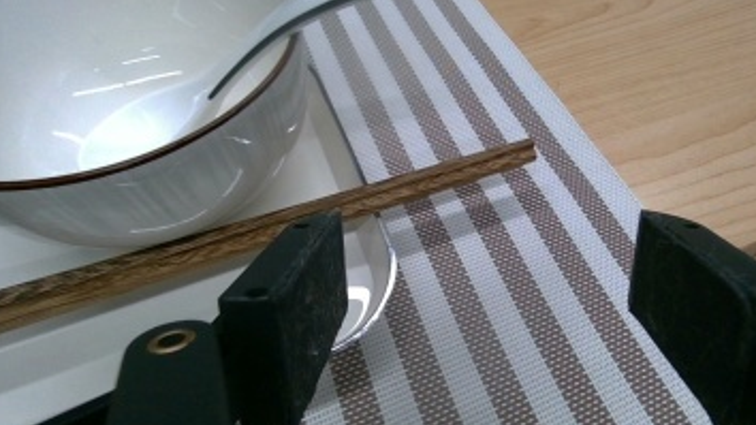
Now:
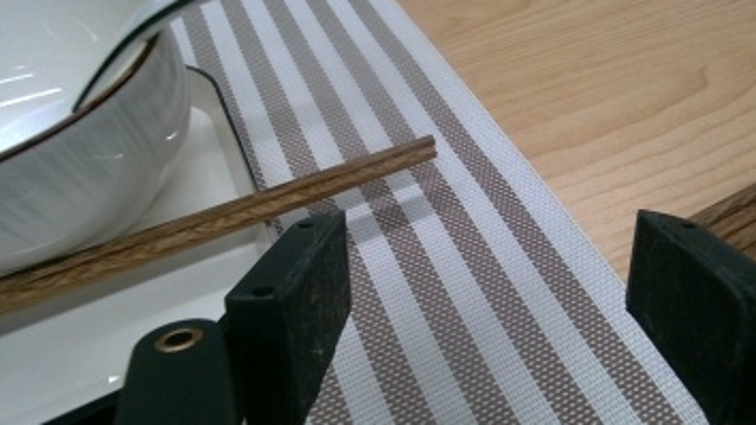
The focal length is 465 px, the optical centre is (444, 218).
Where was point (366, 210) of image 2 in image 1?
[459, 206]
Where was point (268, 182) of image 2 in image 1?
[364, 173]
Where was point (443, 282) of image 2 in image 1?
[536, 282]
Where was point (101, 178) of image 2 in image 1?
[244, 165]
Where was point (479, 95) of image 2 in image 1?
[563, 98]
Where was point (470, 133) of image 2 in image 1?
[556, 136]
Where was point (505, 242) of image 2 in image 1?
[594, 247]
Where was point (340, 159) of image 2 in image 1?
[432, 154]
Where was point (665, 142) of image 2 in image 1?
[747, 157]
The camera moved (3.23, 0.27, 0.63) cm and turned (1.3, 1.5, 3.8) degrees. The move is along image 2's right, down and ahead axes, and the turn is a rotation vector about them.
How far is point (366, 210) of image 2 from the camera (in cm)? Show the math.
In image 1: (459, 206)
Lens distortion: small
Without the rotation = (459, 206) rotated by (-1.3, -1.5, -3.8) degrees = (446, 216)
Disparity in x = 446 − 366 = 80 px
Pixels from centre = 446 − 444 = 2 px
Depth = (focal length × move right − pixels from centre × move ahead) / disparity = (465 × 3.23 − 2 × 0.63) / 80 = (1501.95 − 1.26) / 80 = 1500.69 / 80 = 18.8 cm
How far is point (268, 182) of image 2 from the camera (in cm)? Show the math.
In image 1: (364, 173)
Lens distortion: small
Without the rotation = (364, 173) rotated by (-1.3, -1.5, -3.8) degrees = (349, 189)
Disparity in x = 349 − 268 = 81 px
Pixels from centre = 349 − 444 = -95 px
Depth = (focal length × move right − pixels from centre × move ahead) / disparity = (465 × 3.23 − (-95) × 0.63) / 81 = (1501.95 − (-59.85)) / 81 = 1561.8 / 81 = 19.3 cm
